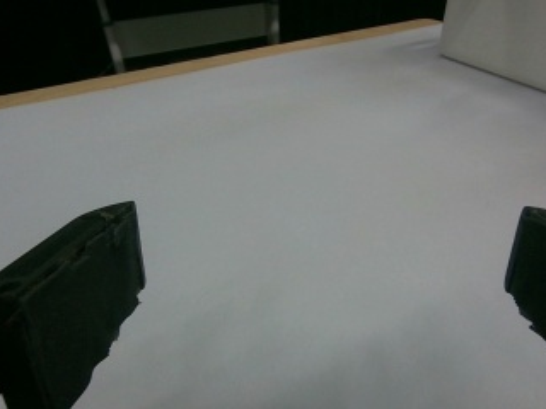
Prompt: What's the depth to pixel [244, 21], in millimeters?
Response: 1787

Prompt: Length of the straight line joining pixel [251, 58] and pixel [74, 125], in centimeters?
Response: 25.3

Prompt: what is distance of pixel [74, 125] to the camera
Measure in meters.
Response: 0.341

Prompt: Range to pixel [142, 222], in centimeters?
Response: 23.7

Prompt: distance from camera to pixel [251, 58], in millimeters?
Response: 502

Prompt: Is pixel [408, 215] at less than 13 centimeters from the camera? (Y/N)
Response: N

